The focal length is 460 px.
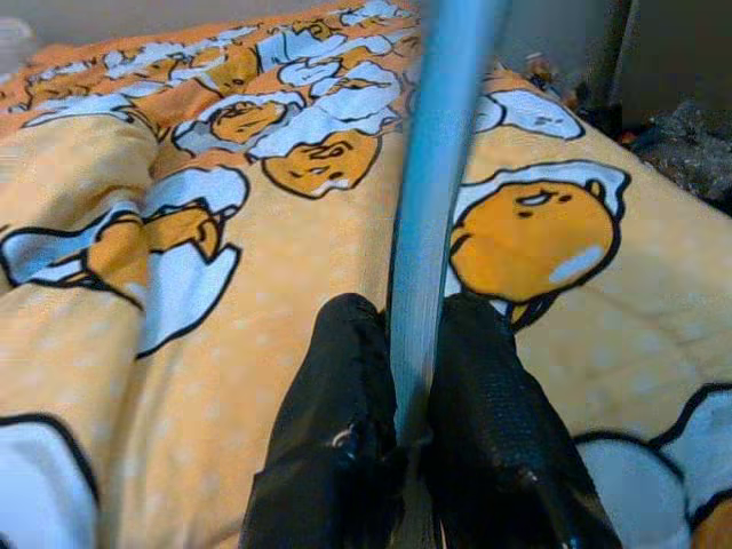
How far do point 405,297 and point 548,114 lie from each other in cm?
52.2

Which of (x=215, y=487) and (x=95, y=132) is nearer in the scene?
(x=215, y=487)

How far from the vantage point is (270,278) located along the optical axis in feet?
1.178

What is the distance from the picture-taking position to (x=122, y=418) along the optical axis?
0.902 ft

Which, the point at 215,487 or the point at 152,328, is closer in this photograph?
the point at 215,487

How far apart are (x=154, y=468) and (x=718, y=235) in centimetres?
42.5

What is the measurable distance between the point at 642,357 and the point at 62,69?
3.914ft

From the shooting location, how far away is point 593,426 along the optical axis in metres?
0.257

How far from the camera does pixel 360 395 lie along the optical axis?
61 mm

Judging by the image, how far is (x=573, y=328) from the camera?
0.957ft

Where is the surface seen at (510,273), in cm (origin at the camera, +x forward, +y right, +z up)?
(32.8, 10.3, -0.2)

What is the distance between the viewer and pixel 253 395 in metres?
0.285

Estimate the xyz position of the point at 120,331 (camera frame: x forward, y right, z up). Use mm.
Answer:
(309, -163, -40)

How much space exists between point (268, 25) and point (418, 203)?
119.4cm

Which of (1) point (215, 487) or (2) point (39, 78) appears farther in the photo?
(2) point (39, 78)

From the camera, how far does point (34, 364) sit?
0.924 feet

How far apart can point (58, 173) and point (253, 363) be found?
0.794ft

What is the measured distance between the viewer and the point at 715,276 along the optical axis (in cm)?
31.7

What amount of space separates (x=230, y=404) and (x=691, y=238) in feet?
1.156

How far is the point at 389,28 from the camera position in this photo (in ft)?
2.963

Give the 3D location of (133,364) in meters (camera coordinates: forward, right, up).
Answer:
(0.312, -0.156, -0.062)

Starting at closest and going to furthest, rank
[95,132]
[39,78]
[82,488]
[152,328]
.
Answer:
1. [82,488]
2. [152,328]
3. [95,132]
4. [39,78]

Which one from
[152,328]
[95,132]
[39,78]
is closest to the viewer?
[152,328]
